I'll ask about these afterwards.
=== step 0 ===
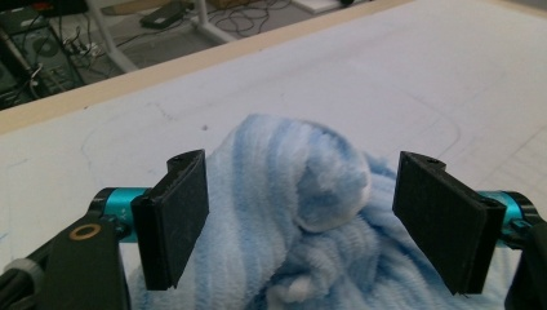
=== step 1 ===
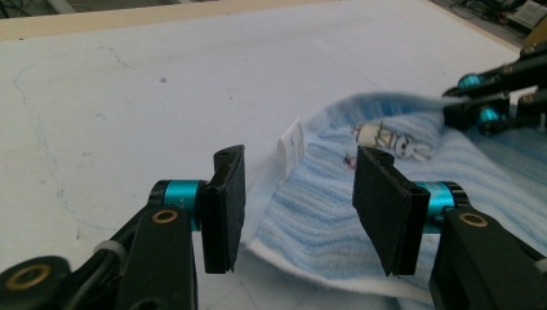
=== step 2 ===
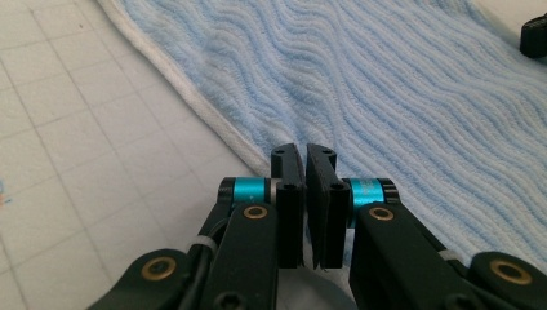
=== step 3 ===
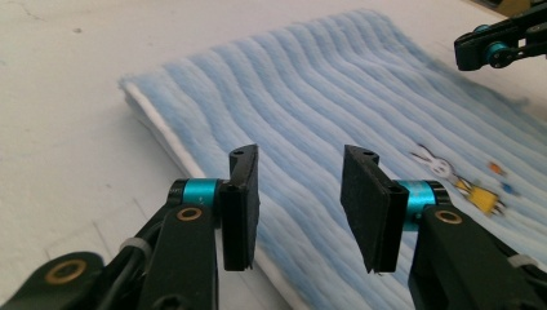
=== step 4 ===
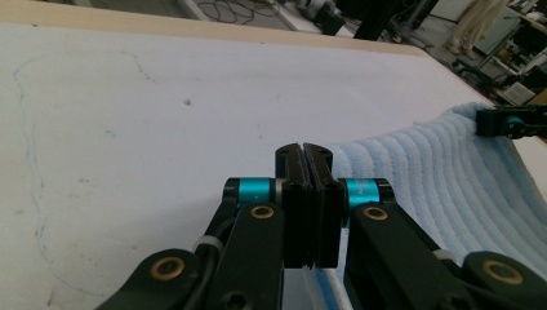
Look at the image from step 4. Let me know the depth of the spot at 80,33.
The camera is 21.4 cm from the spot at 80,33.
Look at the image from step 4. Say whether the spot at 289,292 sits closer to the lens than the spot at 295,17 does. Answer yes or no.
yes
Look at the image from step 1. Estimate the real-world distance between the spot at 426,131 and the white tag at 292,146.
Roughly 10.5 cm.
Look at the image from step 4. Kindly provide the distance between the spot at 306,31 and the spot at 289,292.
It comes to 225.4 cm.
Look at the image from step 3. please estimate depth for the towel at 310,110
It's roughly 21.0 cm from the lens.
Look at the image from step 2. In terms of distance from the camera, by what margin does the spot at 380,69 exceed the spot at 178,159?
Depth difference is 6.0 cm.
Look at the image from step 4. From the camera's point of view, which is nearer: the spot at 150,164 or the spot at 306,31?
Closer: the spot at 150,164
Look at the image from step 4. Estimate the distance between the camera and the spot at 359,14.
About 240.5 cm from the camera.
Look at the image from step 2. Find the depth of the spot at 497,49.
Roughly 21.1 cm from the viewpoint.
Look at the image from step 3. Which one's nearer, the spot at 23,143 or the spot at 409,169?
The spot at 23,143 is closer to the camera.
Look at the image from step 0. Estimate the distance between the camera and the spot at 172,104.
Depth: 26.9 cm.
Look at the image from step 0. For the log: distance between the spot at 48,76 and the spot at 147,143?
Looks like 138.7 cm.
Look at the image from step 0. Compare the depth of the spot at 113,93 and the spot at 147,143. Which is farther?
The spot at 113,93 is further.
